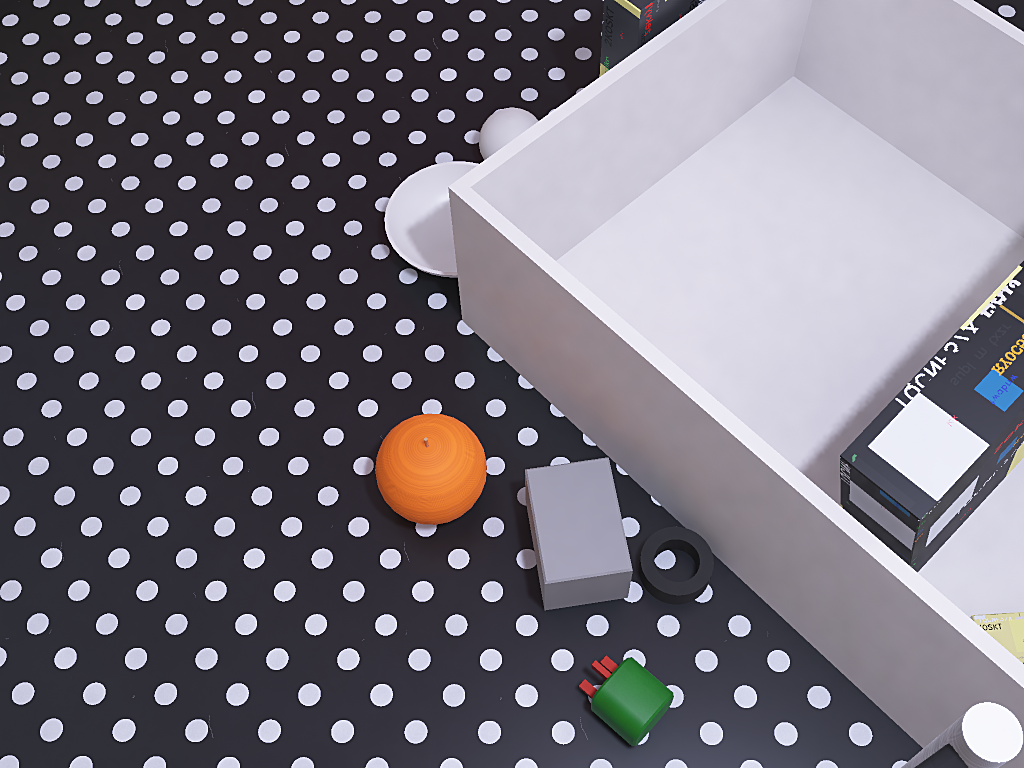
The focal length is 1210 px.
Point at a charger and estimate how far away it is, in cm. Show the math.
Pixel: (628, 698)
Edge pixels: (591, 666), (656, 722)
Apparent size = √((656 - 591)² + (722 - 666)²) = 86 px
Real size ≈ 5.7 cm
Depth = focal length · real size / apparent size = 1210 · 5.7 / 86 = 80.2 cm
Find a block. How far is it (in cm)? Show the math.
Pixel: (577, 533)
Edge pixels: (566, 463), (590, 602)
Apparent size = √((590 - 566)² + (602 - 463)²) = 141 px
Real size ≈ 9.8 cm
Depth = focal length · real size / apparent size = 1210 · 9.8 / 141 = 84.1 cm
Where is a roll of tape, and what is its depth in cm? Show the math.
Pixel: (686, 545)
Edge pixels: (668, 603), (683, 528)
Apparent size = √((683 - 668)² + (603 - 528)²) = 76 px
Real size ≈ 5.5 cm
Depth = focal length · real size / apparent size = 1210 · 5.5 / 76 = 87.6 cm
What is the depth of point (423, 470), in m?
0.833
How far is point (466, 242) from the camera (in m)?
0.865
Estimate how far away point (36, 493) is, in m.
0.909
